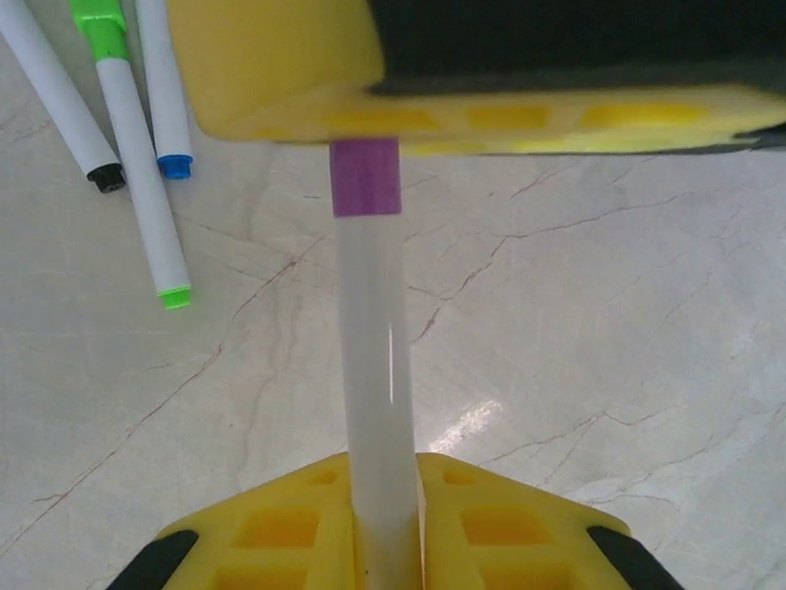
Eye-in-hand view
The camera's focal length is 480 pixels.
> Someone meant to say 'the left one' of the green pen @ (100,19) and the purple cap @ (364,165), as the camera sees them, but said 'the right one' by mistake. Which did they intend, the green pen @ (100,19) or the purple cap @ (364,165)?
the green pen
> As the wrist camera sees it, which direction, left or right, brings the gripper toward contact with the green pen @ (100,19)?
left
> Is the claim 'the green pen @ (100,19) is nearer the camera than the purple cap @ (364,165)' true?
no
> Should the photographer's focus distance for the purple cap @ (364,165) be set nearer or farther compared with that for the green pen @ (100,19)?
nearer
